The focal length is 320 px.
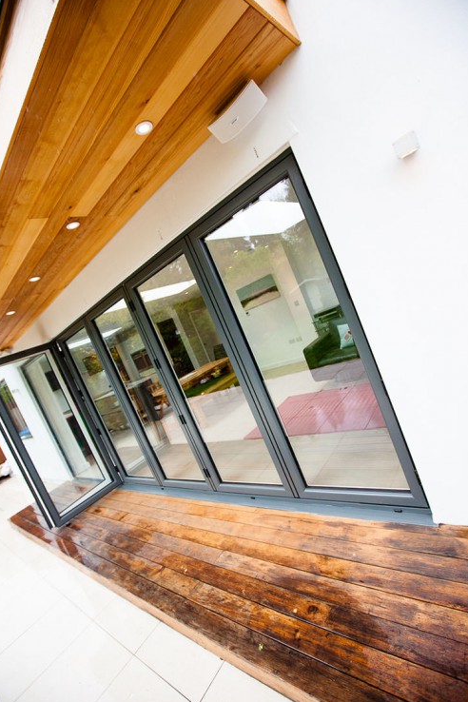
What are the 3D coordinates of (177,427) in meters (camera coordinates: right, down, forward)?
(-0.61, 0.82, 3.43)

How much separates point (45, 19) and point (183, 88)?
2.07 ft

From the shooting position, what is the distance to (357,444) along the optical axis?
8.09 feet

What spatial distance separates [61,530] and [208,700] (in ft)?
10.3

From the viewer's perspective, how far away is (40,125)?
1.35 metres

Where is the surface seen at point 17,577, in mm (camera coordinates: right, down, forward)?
(-2307, 2417, 3405)

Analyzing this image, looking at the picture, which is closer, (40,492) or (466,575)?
(466,575)

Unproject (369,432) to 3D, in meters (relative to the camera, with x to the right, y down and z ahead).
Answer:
(1.00, 0.60, 2.35)

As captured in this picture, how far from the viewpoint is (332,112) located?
154cm

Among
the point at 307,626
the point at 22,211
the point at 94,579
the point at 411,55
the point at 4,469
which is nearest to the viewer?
the point at 411,55

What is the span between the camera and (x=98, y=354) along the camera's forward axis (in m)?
3.95

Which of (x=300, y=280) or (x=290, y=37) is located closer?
(x=290, y=37)

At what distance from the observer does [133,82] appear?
1.35m

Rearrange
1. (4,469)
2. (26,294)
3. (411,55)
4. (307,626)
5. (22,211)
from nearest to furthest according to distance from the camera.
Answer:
(411,55) → (307,626) → (22,211) → (26,294) → (4,469)

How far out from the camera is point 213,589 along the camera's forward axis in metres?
2.08

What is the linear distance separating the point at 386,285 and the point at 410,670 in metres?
1.65

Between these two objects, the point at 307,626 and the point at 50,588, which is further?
the point at 50,588

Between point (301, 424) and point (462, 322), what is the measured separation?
1414mm

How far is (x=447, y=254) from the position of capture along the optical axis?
4.69ft

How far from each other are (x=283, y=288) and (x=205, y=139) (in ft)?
3.55

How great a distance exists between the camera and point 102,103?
1376 millimetres

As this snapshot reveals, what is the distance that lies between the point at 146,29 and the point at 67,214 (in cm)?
135

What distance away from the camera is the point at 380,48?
4.48 feet
